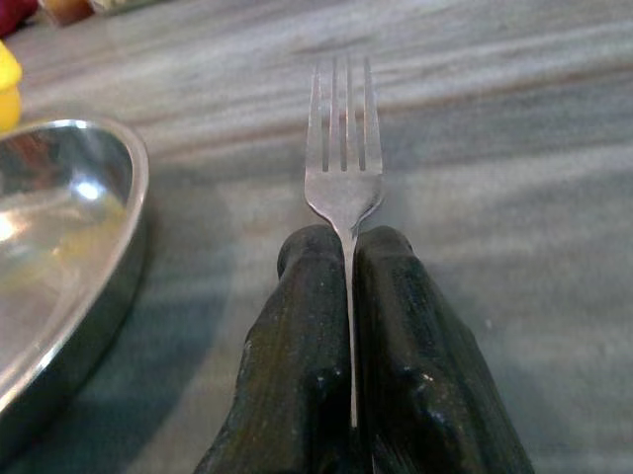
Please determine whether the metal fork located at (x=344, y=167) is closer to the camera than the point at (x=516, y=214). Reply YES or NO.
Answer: NO
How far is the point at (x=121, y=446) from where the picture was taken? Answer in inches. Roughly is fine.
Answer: 4
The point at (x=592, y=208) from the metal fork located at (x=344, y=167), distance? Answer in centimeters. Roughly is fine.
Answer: 7
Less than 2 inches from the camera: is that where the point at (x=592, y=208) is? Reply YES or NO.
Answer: NO
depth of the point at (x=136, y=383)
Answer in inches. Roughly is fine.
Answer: 4
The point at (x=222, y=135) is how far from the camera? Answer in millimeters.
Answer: 171
